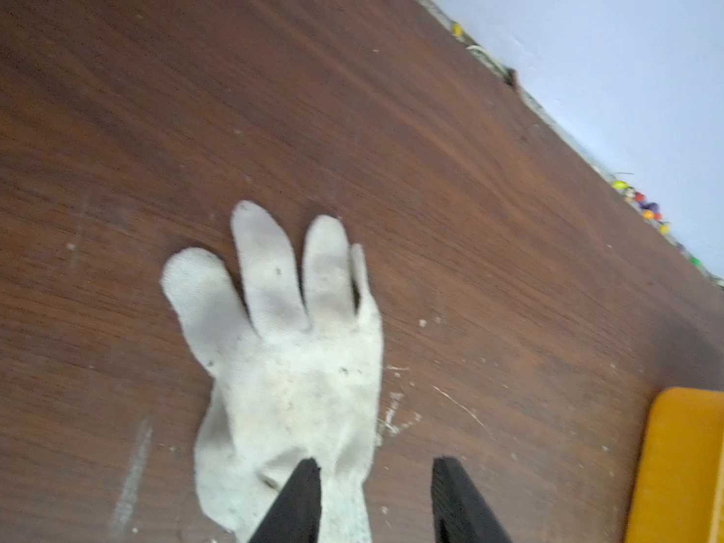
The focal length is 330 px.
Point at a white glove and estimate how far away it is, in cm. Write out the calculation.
Pixel: (286, 376)
Opposite edges: (209, 406), (381, 376)
Size in pixels = √((381 − 209)² + (406 − 376)²) = 175 px
True size ≈ 10.0 cm
Depth = focal length × true size ÷ size in pixels = 330 × 10.0 ÷ 175 = 18.9 cm
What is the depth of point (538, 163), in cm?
29.6
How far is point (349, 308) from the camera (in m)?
0.20
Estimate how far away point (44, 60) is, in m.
0.15
